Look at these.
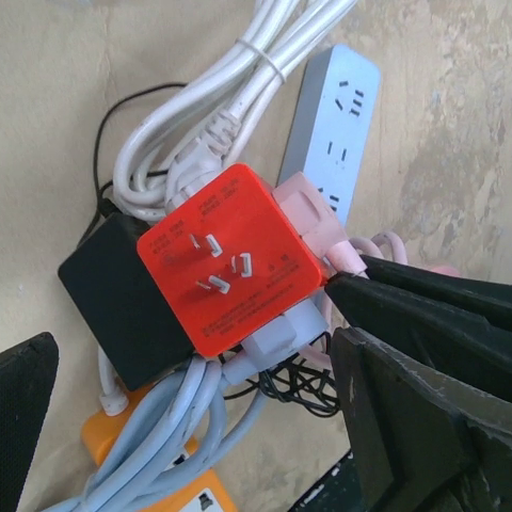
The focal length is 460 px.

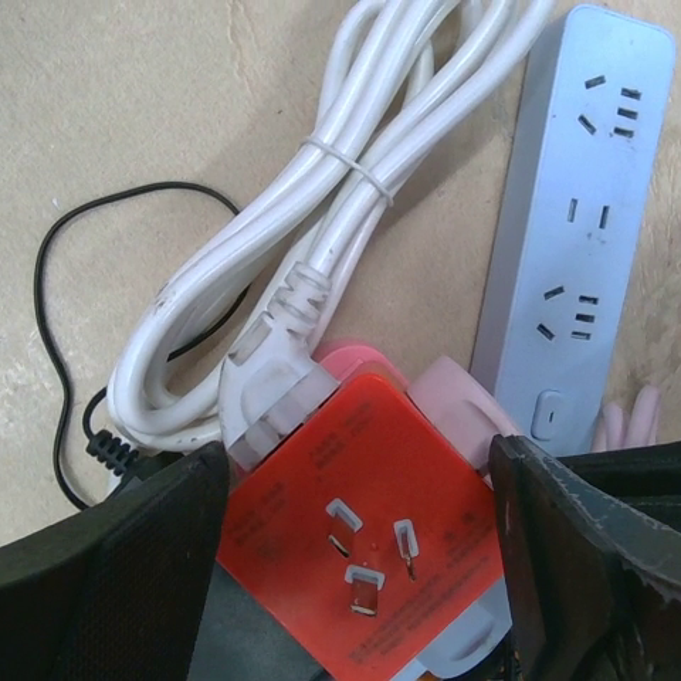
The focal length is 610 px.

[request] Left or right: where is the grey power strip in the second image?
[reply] right
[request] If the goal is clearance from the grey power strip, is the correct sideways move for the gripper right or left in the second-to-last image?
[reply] left
